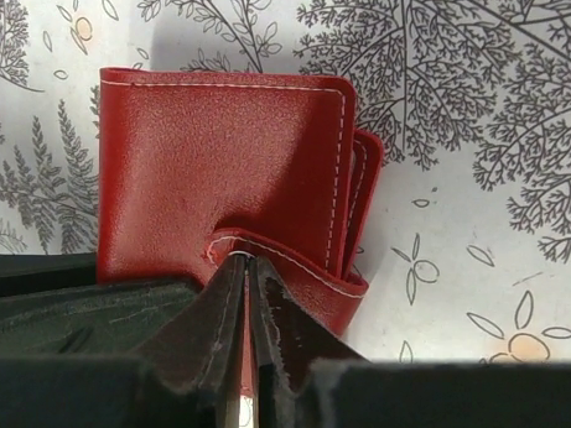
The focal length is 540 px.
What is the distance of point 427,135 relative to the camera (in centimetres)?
13.3

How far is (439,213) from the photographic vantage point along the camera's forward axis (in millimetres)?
139

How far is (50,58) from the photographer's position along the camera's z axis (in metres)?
0.183

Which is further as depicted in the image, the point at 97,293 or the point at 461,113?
the point at 97,293

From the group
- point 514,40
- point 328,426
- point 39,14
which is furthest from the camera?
point 39,14

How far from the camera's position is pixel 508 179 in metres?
0.128

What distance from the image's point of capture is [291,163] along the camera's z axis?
0.447 ft

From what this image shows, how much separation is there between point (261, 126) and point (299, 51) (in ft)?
0.078

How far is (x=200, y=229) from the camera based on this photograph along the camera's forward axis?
15.0cm

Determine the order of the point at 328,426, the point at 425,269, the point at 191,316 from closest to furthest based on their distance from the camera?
1. the point at 328,426
2. the point at 191,316
3. the point at 425,269

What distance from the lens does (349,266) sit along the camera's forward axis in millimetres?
151

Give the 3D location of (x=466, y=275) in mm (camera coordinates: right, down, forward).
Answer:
(46, 16, 141)

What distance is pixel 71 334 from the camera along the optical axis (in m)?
0.153

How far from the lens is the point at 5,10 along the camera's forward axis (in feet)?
0.605

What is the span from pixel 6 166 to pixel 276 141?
142 mm

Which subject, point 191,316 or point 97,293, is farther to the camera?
point 97,293

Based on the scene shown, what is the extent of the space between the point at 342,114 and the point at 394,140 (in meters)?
0.017

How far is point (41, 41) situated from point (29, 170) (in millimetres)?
55

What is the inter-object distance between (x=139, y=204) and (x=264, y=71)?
5.1cm

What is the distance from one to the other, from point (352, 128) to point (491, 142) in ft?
0.105

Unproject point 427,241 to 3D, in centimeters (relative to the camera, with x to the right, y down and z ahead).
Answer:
(3.7, 0.7, 14.3)

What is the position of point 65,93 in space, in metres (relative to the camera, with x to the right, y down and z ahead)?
(-0.079, -0.043, 0.185)
